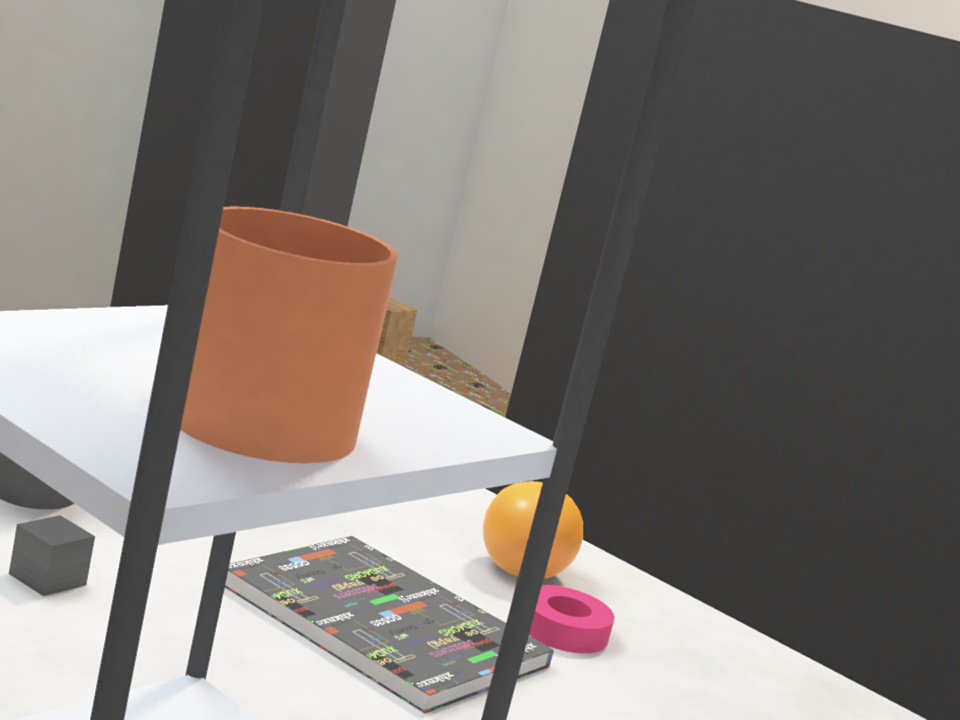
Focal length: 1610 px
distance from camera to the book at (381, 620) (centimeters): 104.1
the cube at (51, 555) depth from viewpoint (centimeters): 98.7
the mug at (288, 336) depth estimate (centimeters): 61.8
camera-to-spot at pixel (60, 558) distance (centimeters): 99.4
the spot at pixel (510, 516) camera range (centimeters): 116.8
